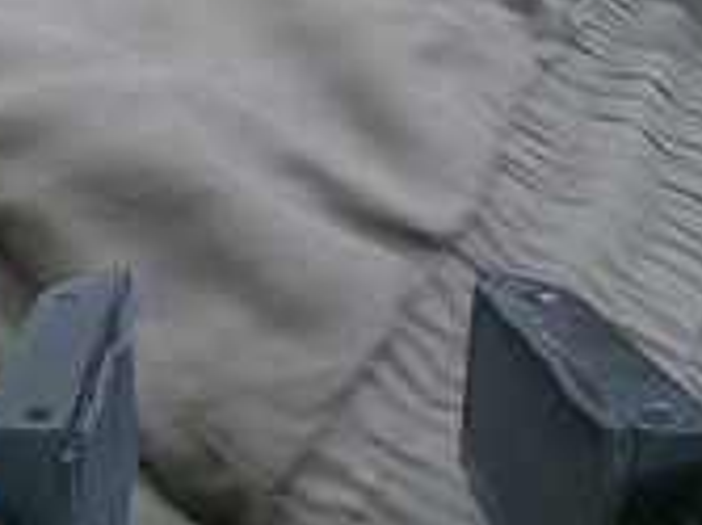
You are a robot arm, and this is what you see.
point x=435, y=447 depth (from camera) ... 0.14 meters
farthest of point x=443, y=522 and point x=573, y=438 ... Point x=443, y=522
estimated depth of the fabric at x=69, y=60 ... 0.15 meters
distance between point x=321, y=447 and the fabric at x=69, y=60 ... 0.07 meters
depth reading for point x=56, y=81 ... 0.14 meters
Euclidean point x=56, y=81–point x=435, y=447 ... 0.08 meters
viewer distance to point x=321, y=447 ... 0.14 meters
